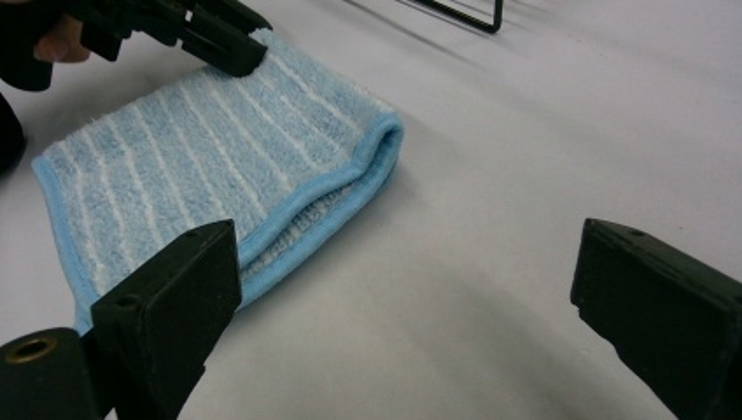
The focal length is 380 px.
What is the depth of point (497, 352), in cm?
12.8
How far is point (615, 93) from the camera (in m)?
0.177
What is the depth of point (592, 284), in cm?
8.7
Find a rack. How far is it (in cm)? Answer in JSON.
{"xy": [464, 18], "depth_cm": 22.9}
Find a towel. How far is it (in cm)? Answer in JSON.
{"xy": [219, 158], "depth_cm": 18.2}
